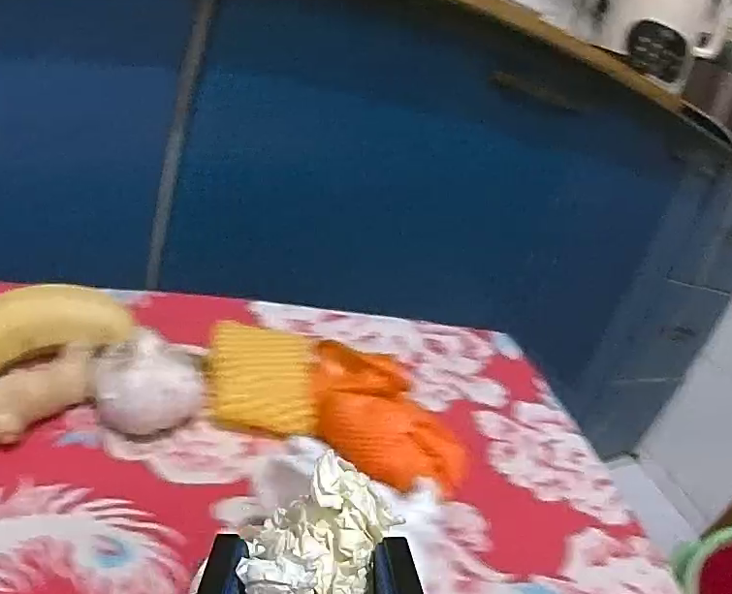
The spot at pixel (473, 163) or the bin at (717, 578), which one's closer? the bin at (717, 578)
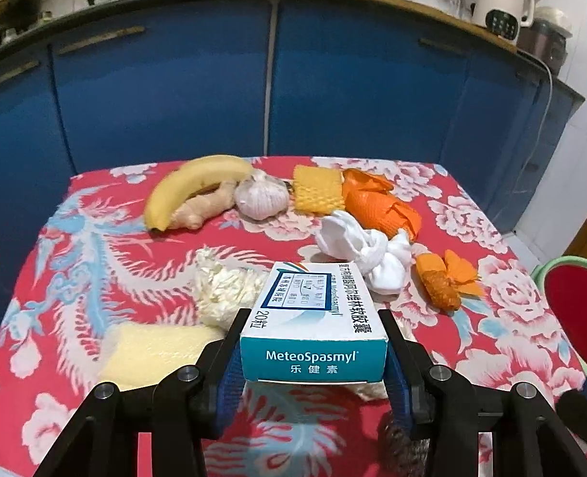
The banana at (190, 190) or the red floral table at (84, 295), which one's closer? the red floral table
